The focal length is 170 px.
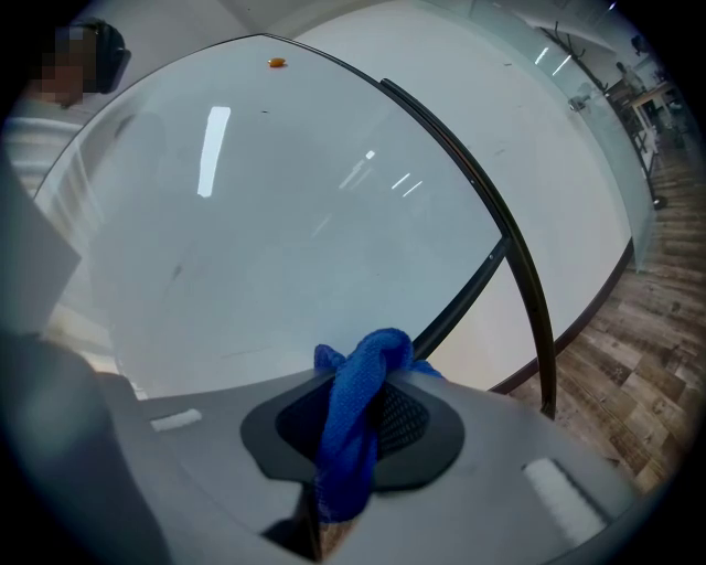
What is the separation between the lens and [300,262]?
0.120 meters

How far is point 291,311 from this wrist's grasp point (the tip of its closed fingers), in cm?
4.7

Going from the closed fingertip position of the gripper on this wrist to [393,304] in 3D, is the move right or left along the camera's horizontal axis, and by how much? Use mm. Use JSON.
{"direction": "right", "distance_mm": 41}

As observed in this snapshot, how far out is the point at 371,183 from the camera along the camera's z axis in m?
0.144

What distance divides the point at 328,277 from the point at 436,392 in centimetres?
9.7

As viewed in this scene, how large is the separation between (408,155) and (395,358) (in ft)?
0.703

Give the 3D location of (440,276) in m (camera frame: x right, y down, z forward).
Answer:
(0.084, -0.005, 0.143)

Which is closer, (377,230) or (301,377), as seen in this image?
(301,377)

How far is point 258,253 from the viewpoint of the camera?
11.5 centimetres

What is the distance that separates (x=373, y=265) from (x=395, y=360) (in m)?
0.072

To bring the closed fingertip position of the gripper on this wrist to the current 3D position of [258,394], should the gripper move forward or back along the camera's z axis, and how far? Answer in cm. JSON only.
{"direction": "back", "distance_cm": 4.8}

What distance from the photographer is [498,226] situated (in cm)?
17.9

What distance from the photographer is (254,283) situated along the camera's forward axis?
0.365ft

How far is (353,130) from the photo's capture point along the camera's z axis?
0.155m

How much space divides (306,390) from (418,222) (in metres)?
0.159

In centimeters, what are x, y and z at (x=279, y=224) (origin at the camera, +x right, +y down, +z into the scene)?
(-5.5, -4.5, 12.2)

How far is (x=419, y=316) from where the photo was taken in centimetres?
13.1

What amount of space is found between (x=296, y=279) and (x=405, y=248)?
94 millimetres

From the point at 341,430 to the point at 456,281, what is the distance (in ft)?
0.503

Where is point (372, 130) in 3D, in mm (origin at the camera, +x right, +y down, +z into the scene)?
(27, -183, 161)

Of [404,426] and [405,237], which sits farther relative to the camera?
[405,237]

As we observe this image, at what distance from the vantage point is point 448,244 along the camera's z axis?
0.153 meters

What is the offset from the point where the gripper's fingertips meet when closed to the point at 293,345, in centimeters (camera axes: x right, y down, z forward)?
(-3.2, -0.8, 0.3)

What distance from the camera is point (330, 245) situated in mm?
126
